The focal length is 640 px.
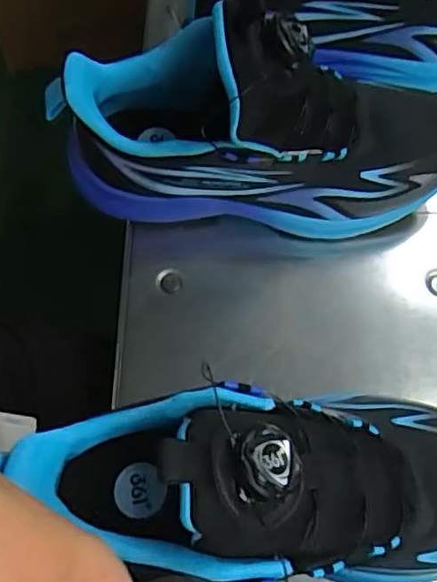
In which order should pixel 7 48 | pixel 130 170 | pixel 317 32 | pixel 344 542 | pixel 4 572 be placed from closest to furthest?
pixel 4 572 < pixel 344 542 < pixel 130 170 < pixel 317 32 < pixel 7 48

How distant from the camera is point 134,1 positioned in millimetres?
1158

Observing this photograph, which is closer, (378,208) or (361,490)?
(361,490)

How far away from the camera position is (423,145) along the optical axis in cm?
38.6

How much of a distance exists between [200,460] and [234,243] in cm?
23.7

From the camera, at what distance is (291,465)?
25.1 cm

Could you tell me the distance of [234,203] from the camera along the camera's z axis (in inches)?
15.95

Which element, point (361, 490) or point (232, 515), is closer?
point (232, 515)

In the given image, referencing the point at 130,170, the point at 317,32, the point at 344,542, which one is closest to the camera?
the point at 344,542

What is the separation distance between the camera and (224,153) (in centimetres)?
33.4

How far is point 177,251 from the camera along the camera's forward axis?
47.0cm

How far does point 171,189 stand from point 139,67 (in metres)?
0.07

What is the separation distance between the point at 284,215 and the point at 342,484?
188mm

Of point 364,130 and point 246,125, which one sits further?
point 364,130

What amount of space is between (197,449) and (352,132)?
0.710ft

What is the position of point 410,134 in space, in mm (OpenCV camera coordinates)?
(116, -95, 385)

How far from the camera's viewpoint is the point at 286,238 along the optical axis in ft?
1.45

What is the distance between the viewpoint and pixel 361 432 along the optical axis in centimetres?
31.0

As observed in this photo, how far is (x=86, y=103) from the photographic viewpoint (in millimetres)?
345

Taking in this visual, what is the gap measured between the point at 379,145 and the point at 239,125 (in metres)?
0.11

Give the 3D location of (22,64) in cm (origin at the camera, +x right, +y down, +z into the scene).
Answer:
(-42.7, -49.6, 138.9)

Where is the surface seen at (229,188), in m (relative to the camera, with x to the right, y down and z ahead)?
(0.007, -0.062, 0.386)

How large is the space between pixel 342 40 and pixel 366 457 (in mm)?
275
